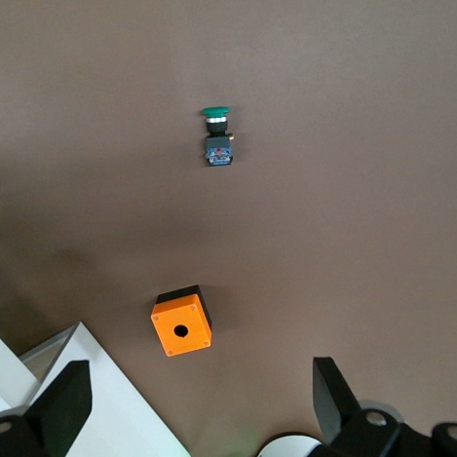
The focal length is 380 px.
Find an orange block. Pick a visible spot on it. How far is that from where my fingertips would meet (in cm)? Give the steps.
Where the fingertips would meet: pixel (202, 364), depth ≈ 16.4 cm
Orange block: pixel (180, 318), depth ≈ 56.6 cm
Ahead = object depth − fingertip depth = 56.6 − 16.4 = 40.2 cm
Right of the fingertips ≈ -5.9 cm
Down from the fingertips ≈ 7.6 cm
Distance = √(ahead² + right² + down²) = √(40.2² + (-5.9)² + 7.6²) = 41.3 cm
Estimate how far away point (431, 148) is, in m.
0.545
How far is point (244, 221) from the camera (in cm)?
58.2
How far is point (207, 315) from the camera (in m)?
0.626
